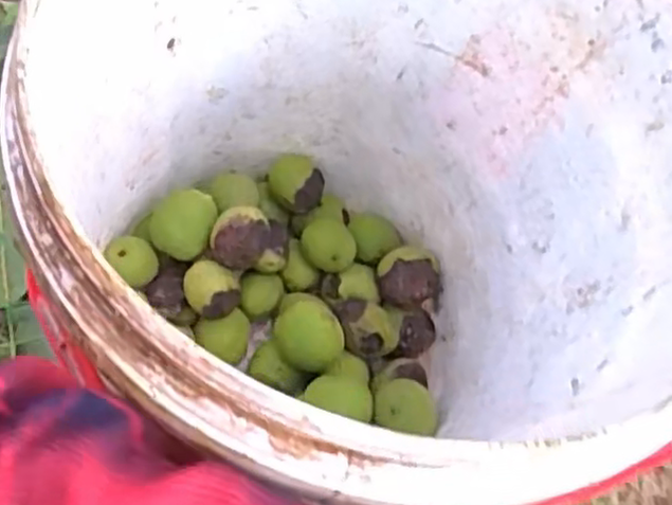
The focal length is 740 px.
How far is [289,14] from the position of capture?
45.8cm

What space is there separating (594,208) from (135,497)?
302 millimetres

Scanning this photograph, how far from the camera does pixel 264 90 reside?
20.66 inches

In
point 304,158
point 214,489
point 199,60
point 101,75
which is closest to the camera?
point 214,489

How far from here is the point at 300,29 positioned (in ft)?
1.55

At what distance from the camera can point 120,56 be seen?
0.39 metres

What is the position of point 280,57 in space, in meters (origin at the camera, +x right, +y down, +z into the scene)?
(-0.037, -0.134, 0.494)

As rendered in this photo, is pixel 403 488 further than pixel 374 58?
No

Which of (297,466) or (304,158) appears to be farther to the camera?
(304,158)

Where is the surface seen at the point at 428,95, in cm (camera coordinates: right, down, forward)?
(6.1, -10.6, 50.3)

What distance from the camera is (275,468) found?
0.781 ft

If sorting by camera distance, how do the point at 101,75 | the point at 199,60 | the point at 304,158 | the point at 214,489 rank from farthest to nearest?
the point at 304,158
the point at 199,60
the point at 101,75
the point at 214,489

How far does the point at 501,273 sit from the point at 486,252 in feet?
0.08

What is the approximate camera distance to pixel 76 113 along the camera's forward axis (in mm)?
373

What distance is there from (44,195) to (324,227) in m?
0.36

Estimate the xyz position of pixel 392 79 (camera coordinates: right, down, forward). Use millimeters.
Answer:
(38, -119, 506)

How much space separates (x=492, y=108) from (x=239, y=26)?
16.8 centimetres

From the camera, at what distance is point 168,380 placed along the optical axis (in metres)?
0.23

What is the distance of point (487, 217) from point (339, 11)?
0.570 feet

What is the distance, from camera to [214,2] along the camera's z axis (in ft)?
1.39

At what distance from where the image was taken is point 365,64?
501 millimetres

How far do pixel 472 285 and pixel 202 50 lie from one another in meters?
0.26
